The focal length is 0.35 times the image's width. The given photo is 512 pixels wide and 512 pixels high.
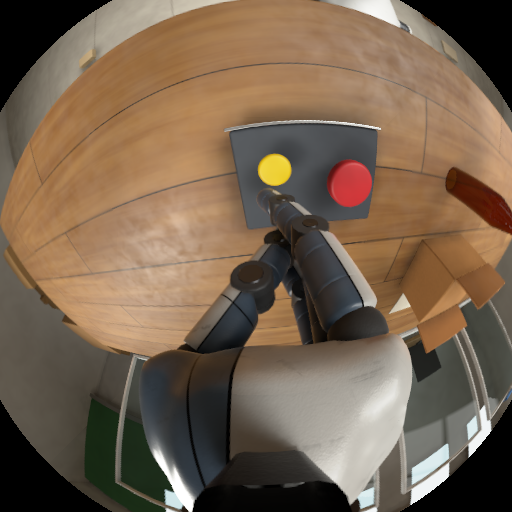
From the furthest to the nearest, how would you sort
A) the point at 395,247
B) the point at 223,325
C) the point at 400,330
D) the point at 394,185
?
1. the point at 400,330
2. the point at 395,247
3. the point at 394,185
4. the point at 223,325

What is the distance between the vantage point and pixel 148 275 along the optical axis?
33.4 centimetres

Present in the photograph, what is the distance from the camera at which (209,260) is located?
1.008 feet

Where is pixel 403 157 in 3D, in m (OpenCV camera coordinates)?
(0.229, -0.153, 0.176)

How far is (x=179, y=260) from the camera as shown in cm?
30.7

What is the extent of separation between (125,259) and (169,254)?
118 mm

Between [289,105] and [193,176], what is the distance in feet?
0.50

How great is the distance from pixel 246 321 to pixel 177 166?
219 millimetres

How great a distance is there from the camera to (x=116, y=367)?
174.9cm

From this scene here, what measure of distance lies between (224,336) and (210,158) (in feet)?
0.68

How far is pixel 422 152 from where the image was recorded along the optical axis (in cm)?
16.1

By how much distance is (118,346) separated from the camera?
0.77 m

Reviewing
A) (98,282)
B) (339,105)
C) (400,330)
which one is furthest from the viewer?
(400,330)

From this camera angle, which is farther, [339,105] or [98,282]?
[98,282]

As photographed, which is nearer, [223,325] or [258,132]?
[223,325]

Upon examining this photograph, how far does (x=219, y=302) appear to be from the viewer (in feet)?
0.25

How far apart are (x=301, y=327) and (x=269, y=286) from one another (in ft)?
0.11

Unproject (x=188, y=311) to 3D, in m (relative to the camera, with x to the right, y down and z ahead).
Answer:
(-0.175, 0.144, 0.422)

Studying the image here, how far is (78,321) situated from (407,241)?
57.98 inches

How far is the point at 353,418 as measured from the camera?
0.02m

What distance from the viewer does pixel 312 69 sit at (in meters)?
0.12

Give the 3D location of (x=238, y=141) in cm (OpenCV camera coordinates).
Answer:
(-1.9, -12.2, 16.1)

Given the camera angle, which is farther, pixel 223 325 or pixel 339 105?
pixel 339 105
